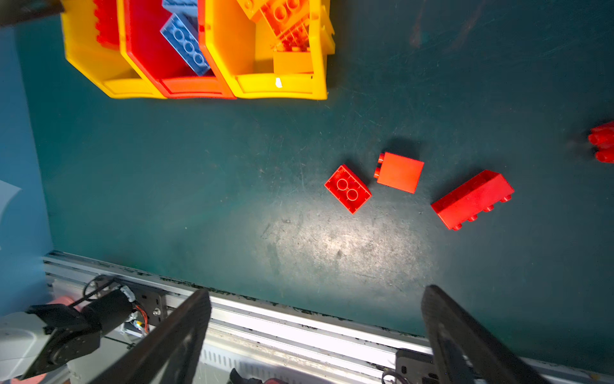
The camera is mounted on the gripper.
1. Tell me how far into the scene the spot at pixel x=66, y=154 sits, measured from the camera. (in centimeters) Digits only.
45.4
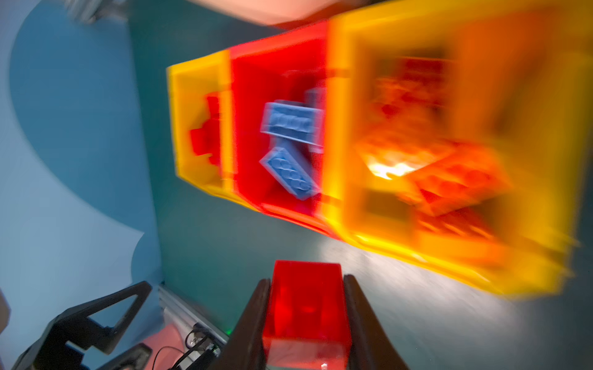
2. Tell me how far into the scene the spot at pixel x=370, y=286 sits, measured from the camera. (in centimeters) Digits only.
23.8
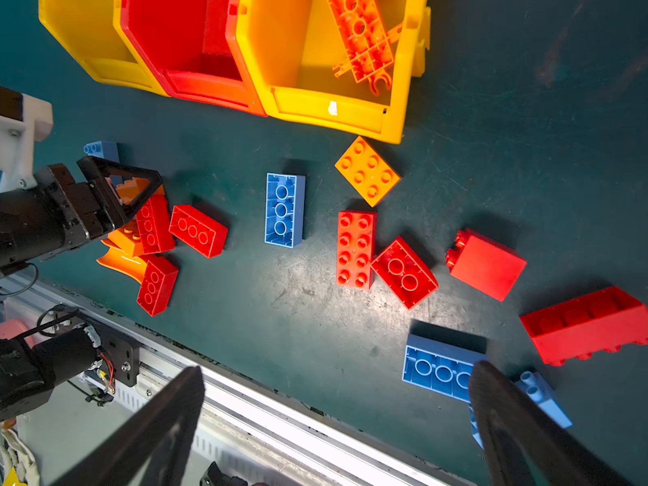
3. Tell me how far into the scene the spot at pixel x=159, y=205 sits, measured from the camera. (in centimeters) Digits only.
32.8
